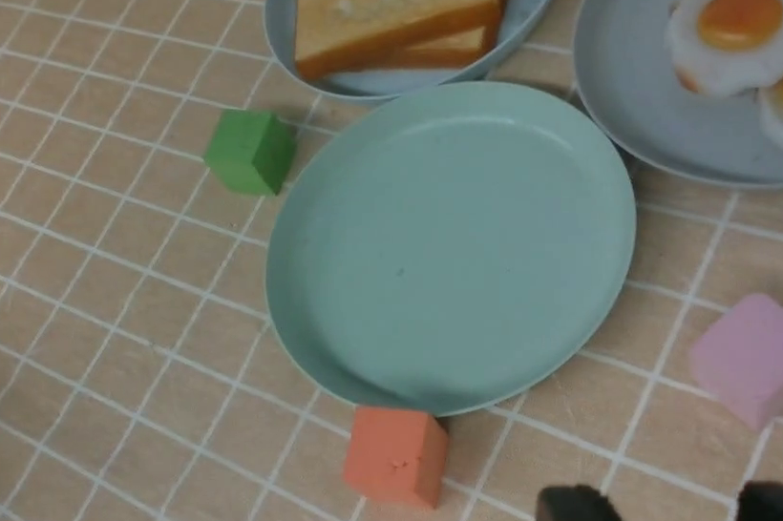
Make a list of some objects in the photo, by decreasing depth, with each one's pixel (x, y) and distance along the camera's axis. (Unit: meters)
- green cube: [249, 152], 0.482 m
- toast slice: [457, 51], 0.472 m
- mint green plate: [454, 246], 0.445 m
- orange cube: [394, 456], 0.377 m

